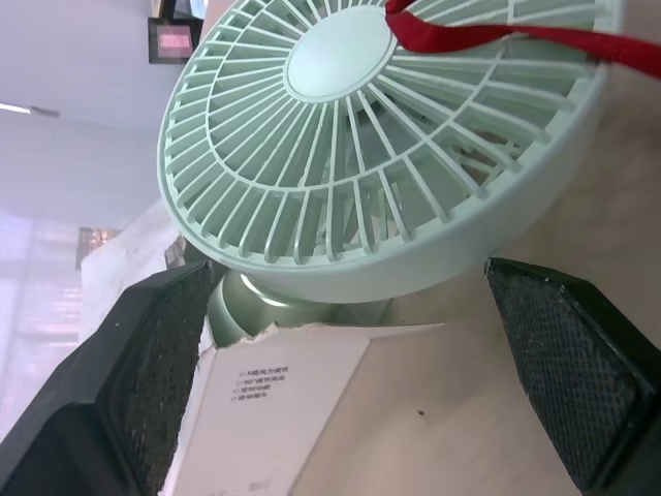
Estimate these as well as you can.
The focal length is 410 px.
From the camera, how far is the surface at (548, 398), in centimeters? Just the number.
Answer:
7.5
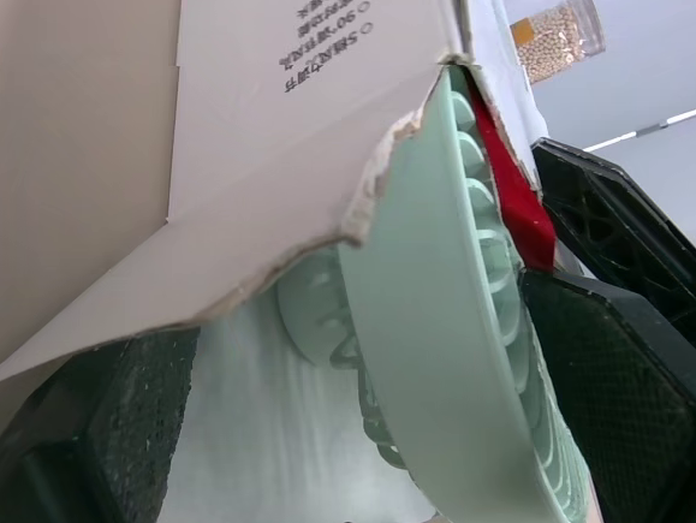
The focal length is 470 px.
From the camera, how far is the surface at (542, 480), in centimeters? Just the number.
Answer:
7.8
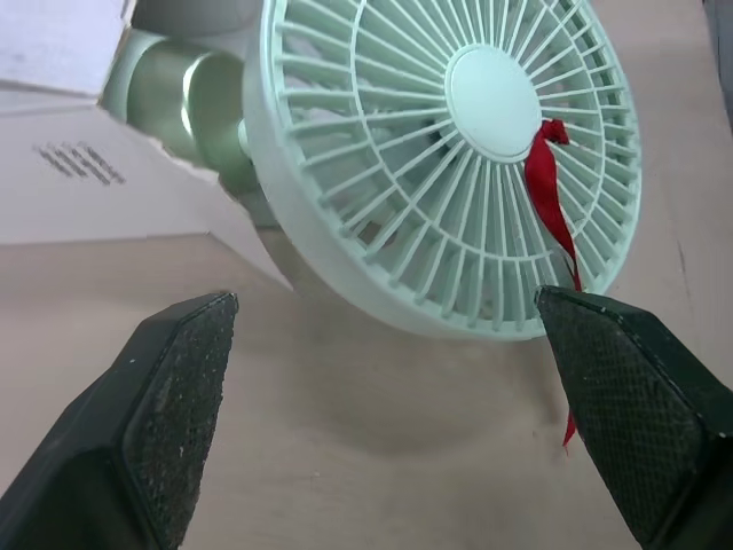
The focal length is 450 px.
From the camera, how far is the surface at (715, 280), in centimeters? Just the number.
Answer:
18.0
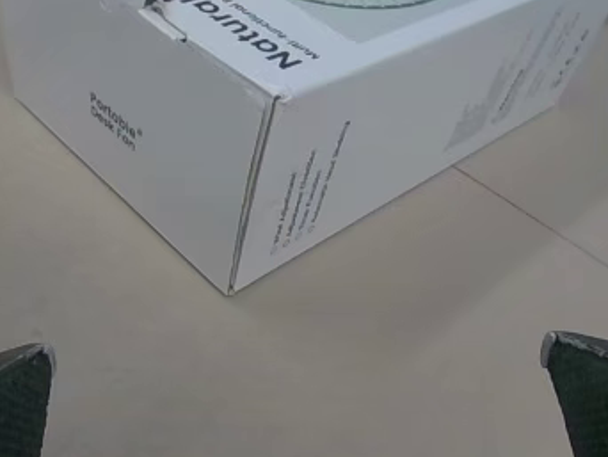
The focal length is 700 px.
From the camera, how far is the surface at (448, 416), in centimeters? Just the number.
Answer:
24.1
